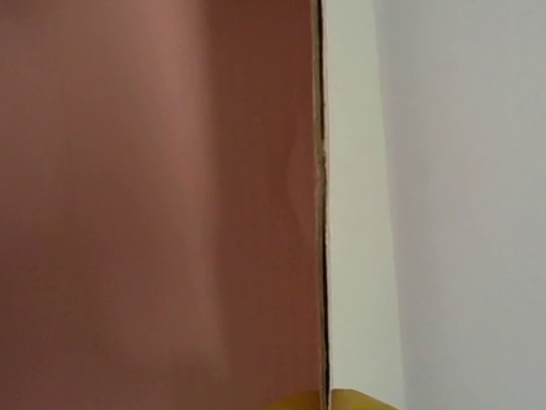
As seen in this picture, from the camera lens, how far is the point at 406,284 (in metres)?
0.522

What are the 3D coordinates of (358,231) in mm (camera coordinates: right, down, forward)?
(72, 22, 421)

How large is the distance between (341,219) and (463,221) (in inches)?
6.03

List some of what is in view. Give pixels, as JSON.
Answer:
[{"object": "paper box", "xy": [119, 193]}]

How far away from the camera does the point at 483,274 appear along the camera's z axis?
477mm

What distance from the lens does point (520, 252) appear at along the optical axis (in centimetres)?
45.2

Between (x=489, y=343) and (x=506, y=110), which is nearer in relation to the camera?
(x=506, y=110)

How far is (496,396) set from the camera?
51.4cm

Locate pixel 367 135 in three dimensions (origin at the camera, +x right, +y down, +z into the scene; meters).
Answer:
(0.082, -0.060, 0.435)

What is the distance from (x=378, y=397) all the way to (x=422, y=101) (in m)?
0.284

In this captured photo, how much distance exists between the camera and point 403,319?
53.8 centimetres

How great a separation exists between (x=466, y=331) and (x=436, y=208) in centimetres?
13.7

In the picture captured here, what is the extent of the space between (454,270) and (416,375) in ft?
0.467

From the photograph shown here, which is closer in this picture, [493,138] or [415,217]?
[493,138]

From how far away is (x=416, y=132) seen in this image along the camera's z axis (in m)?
0.462

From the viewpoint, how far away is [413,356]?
1.796 ft

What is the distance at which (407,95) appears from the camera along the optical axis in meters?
0.454
